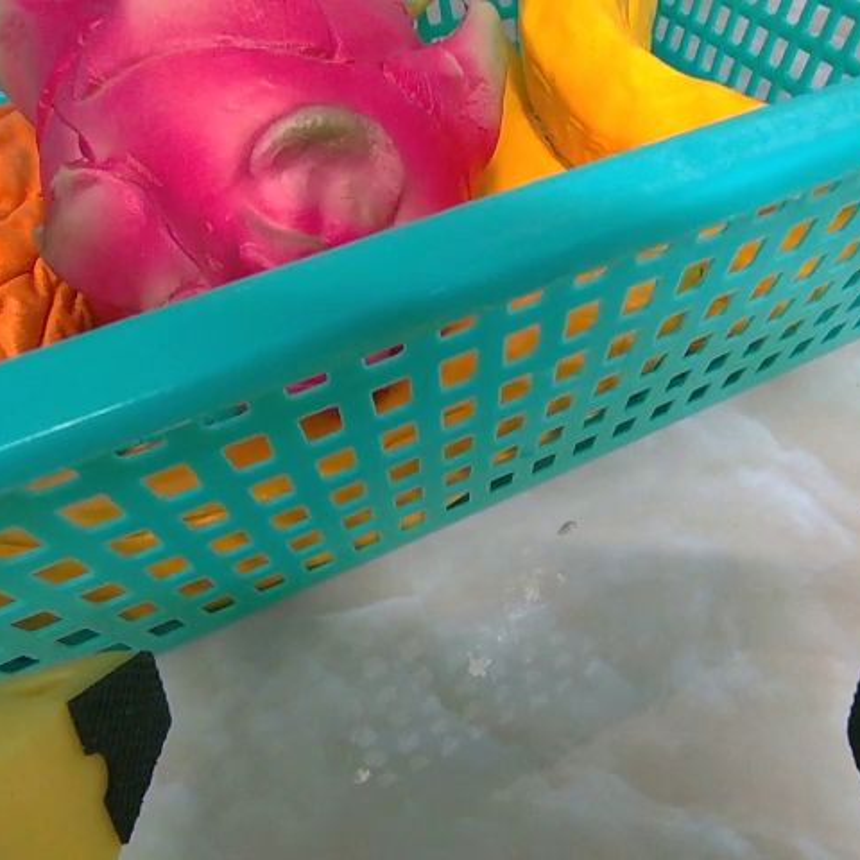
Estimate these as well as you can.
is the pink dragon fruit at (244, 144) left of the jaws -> yes
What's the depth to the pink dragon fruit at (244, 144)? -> 11.9 centimeters
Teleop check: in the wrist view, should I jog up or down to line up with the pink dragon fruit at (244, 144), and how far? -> up 6.4 centimeters
